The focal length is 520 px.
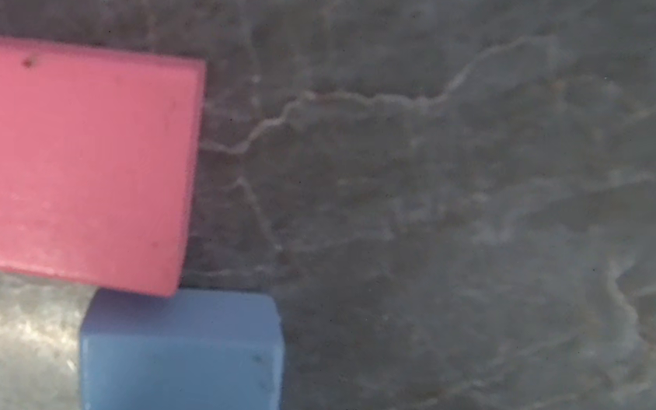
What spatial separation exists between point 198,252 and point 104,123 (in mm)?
28

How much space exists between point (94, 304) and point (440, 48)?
5.9 centimetres

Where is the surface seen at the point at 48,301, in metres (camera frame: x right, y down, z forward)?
(-0.047, 0.015, 0.080)

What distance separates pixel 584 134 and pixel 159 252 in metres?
0.060

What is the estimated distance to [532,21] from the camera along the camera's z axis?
80 millimetres

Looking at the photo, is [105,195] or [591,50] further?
[591,50]

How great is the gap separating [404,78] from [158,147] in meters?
0.036

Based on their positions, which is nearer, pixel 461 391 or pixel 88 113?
pixel 88 113

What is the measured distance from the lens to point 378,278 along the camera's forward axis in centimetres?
8.8

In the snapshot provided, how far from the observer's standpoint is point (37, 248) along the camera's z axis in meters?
0.062

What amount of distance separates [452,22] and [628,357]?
5.6 cm

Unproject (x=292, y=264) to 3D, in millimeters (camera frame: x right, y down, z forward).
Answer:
(-6, 9, 85)

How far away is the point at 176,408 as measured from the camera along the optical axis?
72 millimetres

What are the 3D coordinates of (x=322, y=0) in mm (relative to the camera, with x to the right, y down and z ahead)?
(-1, -26, 75)

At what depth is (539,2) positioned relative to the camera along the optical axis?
80 millimetres

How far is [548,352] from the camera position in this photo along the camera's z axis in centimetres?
9.6

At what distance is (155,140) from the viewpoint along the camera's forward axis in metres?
0.061

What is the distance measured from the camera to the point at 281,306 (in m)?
0.086

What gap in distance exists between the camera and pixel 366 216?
0.084m

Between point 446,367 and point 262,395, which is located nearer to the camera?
point 262,395

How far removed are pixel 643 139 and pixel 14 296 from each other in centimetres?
9.6
